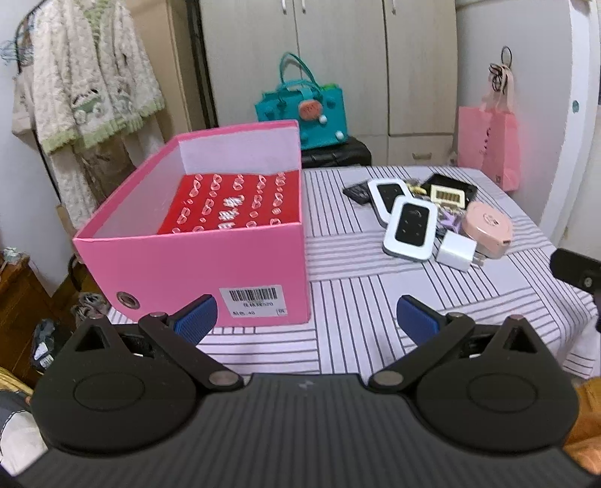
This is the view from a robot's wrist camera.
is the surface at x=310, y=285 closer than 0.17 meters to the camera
No
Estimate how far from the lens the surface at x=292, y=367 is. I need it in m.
0.213 meters or so.
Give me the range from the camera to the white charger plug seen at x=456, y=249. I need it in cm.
About 28.4 centimeters.
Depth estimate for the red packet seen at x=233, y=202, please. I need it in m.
I'd say 0.399 meters.
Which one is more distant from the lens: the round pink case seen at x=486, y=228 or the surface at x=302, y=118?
The farther one is the surface at x=302, y=118.
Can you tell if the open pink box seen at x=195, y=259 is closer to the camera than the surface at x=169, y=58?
Yes
